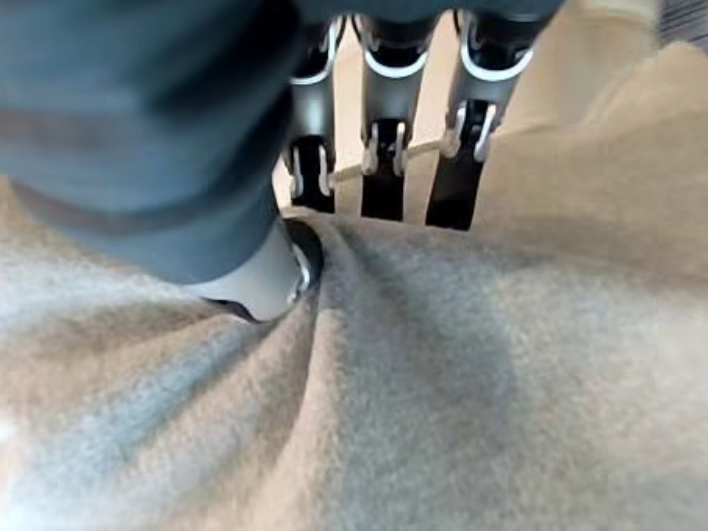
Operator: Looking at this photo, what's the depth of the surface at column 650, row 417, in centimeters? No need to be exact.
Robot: The depth is 12 centimeters.
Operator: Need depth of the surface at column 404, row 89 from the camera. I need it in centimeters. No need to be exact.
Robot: Roughly 12 centimeters from the viewpoint.
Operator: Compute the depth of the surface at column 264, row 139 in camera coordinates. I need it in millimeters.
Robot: 69 millimeters or so.
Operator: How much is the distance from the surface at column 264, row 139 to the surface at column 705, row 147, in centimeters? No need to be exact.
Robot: The distance is about 15 centimeters.
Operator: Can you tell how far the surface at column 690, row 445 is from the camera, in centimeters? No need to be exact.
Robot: The depth is 12 centimeters.
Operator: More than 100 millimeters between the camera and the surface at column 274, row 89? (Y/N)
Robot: N
